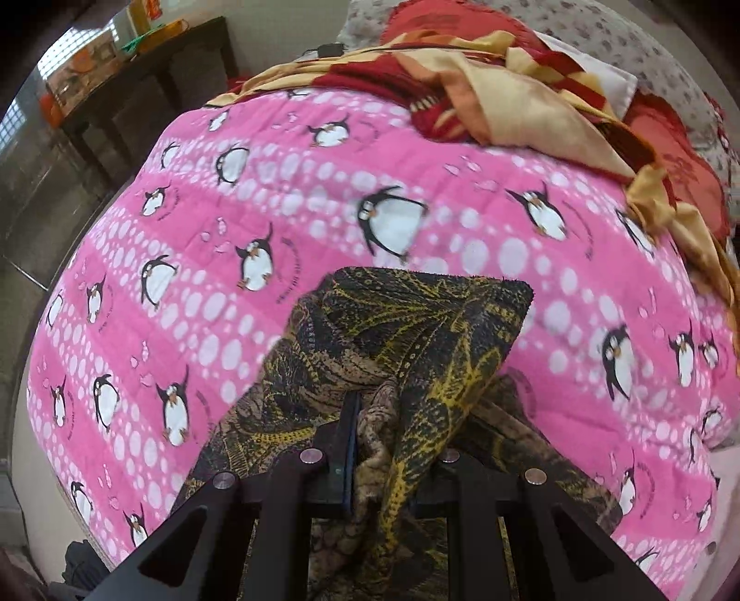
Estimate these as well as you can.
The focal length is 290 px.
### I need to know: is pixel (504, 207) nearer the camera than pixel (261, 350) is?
Yep.

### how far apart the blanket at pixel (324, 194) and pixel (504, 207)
Roughly 13.2 centimetres.

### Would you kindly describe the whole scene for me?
A black gripper is holding a dark patterned cloth over a bed spread with pink penguin-print fabric. A yellow, cream and red blanket lies bunched up near some red cushions at the far end of the bed. A dark table with a few items on it stands on the shiny floor at the upper left.

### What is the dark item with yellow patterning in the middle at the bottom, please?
A piece of cloth

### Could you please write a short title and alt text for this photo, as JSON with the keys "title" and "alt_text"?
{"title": "Gripper Holding Cloth Over a Penguin-Print Bed", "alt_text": "A black gripper holds a dark, yellow-patterned cloth above a bed covered in pink fabric with penguins and white dots."}

